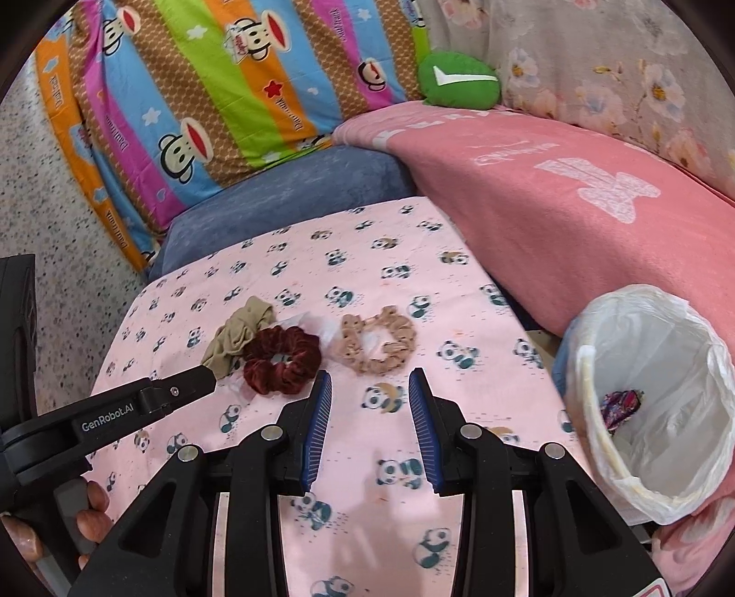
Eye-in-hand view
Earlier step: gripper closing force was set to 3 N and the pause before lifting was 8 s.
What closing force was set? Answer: The gripper closing force was set to 3 N.
Give me the depth of the red scrunchie located at (280, 361). [inches] Answer: 10.7
Where along the depth axis is the tan scrunchie located at (377, 345), counting from the camera in inches? Answer: 10.7
How far is it from the green plush located at (460, 81) over to the tan scrunchie located at (377, 345) in inches? Answer: 46.6
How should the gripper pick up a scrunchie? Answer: Close the jaws gently around part of its gathered fabric and lift it straight up.
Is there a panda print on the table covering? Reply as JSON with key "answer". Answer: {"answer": "yes"}
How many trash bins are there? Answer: One trash bin
